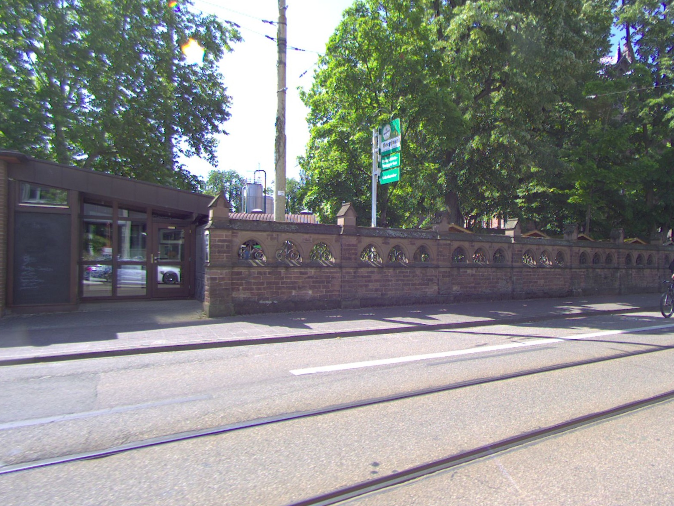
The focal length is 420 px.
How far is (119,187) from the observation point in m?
10.5

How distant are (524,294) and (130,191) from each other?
43.5 ft

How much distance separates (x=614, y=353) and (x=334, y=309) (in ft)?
21.0

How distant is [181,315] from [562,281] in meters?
14.3

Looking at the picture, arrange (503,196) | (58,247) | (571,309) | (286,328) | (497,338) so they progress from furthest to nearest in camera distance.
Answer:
(503,196) > (571,309) > (58,247) > (286,328) > (497,338)

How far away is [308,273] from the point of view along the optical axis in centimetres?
1132

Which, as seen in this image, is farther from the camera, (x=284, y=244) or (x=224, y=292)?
(x=284, y=244)

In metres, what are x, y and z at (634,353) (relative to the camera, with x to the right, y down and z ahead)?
(4.82, 1.57, 6.56)

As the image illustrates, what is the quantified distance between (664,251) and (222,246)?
2200 centimetres

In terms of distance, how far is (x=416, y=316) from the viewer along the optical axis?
10.7m

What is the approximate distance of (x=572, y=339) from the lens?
7928 millimetres

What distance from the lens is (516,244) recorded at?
593 inches

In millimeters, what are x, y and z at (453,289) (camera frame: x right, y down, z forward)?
(3846, 1162, 13706)

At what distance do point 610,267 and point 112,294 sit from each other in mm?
19343

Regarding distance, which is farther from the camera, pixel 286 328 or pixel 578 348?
pixel 286 328

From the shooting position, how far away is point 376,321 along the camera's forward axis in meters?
9.82

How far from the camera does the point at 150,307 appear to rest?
10.7 meters

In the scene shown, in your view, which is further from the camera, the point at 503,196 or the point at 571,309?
the point at 503,196

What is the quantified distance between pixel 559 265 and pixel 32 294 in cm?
1702

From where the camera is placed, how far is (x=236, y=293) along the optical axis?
1041 centimetres

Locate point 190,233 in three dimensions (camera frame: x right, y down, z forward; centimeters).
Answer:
(-420, -55, 1242)

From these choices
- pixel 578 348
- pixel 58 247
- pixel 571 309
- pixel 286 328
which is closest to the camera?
pixel 578 348

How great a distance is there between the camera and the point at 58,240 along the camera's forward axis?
10059 mm
